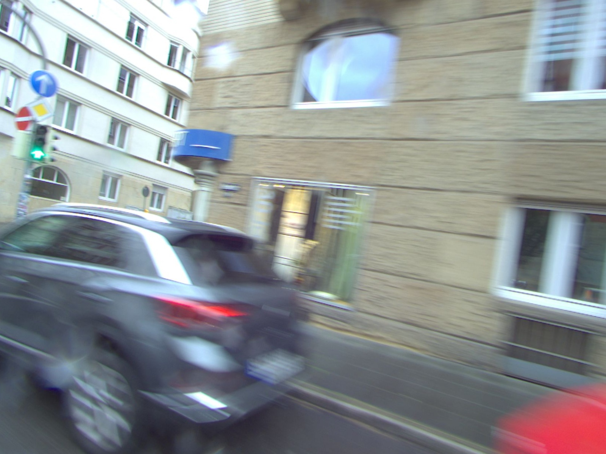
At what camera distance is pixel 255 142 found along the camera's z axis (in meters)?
7.73

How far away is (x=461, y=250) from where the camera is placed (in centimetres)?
567

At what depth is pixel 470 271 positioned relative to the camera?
18.3 ft

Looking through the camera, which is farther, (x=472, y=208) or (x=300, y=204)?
(x=300, y=204)

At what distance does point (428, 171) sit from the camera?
19.7 feet

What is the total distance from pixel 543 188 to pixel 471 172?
94cm

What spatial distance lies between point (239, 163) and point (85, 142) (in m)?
17.9

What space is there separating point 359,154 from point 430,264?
2156mm

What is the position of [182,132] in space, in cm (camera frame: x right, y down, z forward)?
(-265, -198, 815)

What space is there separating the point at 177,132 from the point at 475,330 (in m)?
6.92

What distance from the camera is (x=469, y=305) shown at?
18.2 feet

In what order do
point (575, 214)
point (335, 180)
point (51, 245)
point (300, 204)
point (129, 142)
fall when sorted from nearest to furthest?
point (51, 245) < point (575, 214) < point (335, 180) < point (300, 204) < point (129, 142)

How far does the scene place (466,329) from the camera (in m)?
5.52

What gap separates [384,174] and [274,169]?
7.32 ft

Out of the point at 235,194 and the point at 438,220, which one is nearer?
the point at 438,220

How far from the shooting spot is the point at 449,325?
5.61 m

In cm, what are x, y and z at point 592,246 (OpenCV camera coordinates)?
(439, 29, 582)

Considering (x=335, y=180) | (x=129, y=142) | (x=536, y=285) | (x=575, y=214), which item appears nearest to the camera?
(x=575, y=214)

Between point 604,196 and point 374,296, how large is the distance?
329 centimetres

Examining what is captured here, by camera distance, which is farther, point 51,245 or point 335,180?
point 335,180

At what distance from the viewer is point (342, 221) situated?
23.5ft

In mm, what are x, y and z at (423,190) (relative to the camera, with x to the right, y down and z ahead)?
(1906, -556, 6014)

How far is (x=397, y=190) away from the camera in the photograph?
6.21m
